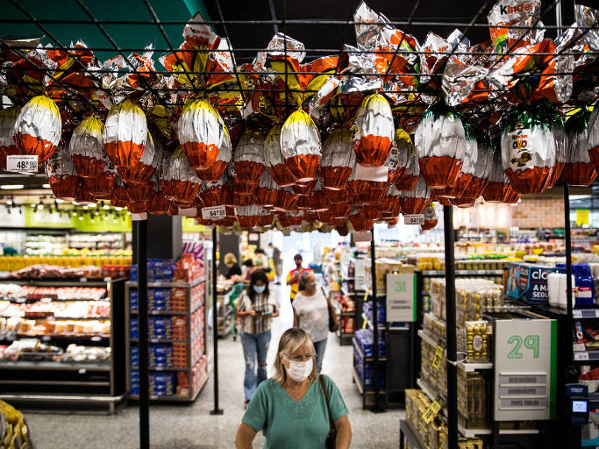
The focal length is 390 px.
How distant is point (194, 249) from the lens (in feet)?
19.8

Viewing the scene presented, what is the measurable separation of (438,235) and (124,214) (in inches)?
596

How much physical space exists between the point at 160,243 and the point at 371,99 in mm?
4890

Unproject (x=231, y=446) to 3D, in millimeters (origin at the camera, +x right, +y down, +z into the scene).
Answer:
(-690, 2278, 3995)

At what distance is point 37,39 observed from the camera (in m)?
1.17

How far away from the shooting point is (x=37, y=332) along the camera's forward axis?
5135mm

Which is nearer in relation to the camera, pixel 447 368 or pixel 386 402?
pixel 447 368

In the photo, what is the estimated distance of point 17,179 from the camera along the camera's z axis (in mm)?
5993

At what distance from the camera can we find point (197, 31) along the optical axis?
1082 mm

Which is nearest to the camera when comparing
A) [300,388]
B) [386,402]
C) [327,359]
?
[300,388]

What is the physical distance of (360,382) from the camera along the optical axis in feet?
16.7

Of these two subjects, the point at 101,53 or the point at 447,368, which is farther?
the point at 101,53

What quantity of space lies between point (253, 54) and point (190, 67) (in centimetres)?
332

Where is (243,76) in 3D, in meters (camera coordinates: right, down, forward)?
(-0.18, -0.48, 1.27)

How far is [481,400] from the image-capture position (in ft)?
8.23

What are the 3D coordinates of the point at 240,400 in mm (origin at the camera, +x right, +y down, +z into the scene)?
(-778, 2335, 5174)

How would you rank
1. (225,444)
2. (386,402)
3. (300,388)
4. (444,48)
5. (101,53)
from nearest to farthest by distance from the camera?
(444,48) → (300,388) → (101,53) → (225,444) → (386,402)

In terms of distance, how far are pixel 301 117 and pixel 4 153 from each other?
91 centimetres

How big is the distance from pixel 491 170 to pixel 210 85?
3.71 ft

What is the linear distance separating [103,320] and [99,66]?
189 inches

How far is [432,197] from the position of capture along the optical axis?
1951mm

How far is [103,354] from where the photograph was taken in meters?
5.02

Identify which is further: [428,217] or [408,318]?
[408,318]
